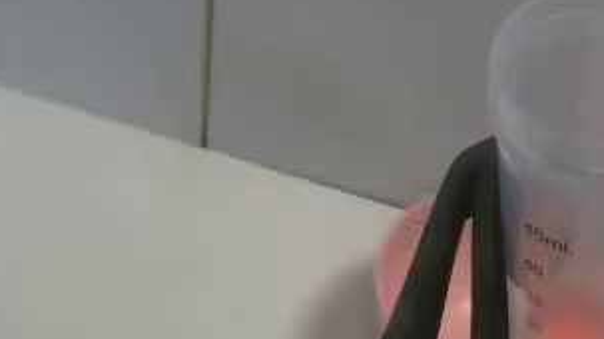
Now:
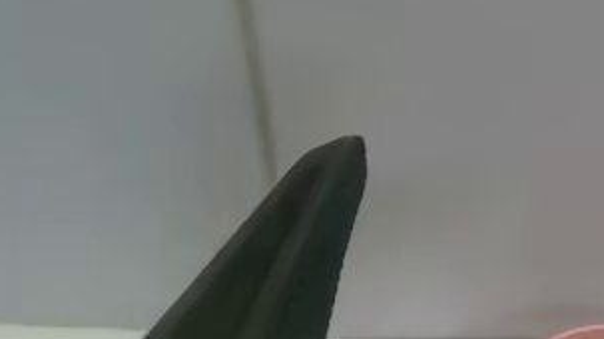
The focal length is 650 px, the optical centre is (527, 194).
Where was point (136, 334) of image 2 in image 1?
[36, 99]
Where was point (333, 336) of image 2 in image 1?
[246, 158]
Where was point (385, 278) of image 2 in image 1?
[314, 100]
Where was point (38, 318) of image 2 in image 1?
out of view
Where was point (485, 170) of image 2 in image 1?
out of view
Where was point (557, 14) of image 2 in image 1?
out of view
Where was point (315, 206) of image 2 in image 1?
on the gripper
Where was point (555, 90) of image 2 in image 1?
out of view
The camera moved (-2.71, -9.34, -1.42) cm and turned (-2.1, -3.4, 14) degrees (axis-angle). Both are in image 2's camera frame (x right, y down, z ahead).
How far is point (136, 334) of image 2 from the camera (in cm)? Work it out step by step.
In image 1: (36, 99)
Lens distortion: too large to triangulate
Depth by eye ~ 42.6 cm
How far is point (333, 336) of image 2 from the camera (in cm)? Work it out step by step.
In image 1: (246, 158)
Lens distortion: small
Corrected for the turn = (246, 158) rotated by (2.1, 3.4, -14) degrees = (287, 198)
Shift in y = 198 - 336 = -138 px
Pixels from centre = 198 - 194 = 4 px
Depth = (focal length * move down - pixels from centre * move ahead) / shift = (650 * (-9.34) - 4 * (-1.42)) / (-138) = (-6071 - (-5.68)) / (-138) = -6065.32 / (-138) = 44.0 cm
